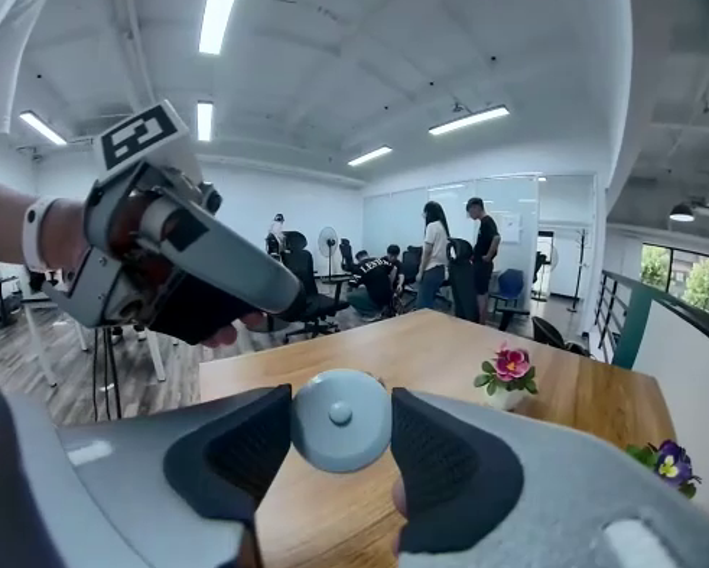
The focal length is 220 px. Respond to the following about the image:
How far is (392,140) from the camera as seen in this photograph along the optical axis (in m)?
4.610

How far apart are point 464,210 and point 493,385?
13.503ft

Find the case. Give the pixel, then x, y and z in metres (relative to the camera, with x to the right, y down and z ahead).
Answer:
(342, 421), at (-0.005, 0.061, 0.088)

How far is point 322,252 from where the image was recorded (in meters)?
5.374

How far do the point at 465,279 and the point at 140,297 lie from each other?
1490 mm

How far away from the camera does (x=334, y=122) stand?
3.953 m

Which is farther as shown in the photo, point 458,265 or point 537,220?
point 537,220

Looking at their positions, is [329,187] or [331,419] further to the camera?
[329,187]

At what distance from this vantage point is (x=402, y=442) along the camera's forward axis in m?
0.082

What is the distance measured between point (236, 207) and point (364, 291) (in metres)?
3.599

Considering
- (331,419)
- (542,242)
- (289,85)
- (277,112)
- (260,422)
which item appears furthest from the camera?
(542,242)

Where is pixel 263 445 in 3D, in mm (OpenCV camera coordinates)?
(-33, 61, 67)

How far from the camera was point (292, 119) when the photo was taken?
12.307 ft

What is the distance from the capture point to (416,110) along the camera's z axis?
3303 millimetres

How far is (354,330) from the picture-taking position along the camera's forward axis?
2.651 ft

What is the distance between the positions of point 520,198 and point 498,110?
151.4cm

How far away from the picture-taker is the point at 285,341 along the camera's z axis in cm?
218.4

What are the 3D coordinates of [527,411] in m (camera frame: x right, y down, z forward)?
(0.378, 0.274, 0.369)
